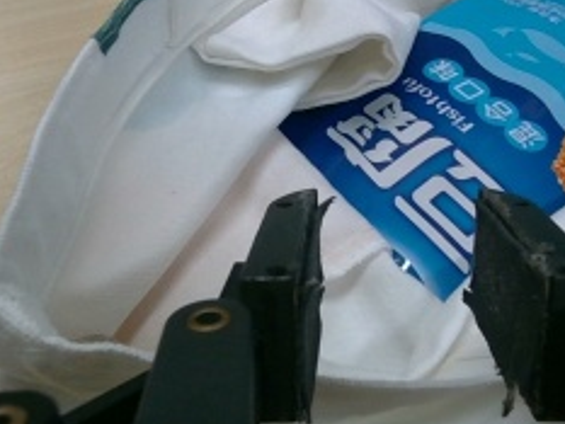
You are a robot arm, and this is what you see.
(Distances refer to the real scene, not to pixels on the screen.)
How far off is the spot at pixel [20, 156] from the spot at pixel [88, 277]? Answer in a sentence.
The actual distance between the spot at pixel [88, 277] and the spot at pixel [20, 156] is close to 15.4 centimeters.

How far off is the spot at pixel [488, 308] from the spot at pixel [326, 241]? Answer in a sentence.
The actual distance between the spot at pixel [326, 241] and the spot at pixel [488, 308] is close to 7.8 centimeters.

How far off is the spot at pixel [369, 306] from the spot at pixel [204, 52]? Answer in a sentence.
The actual distance between the spot at pixel [204, 52] and the spot at pixel [369, 306] is close to 11.2 centimeters.

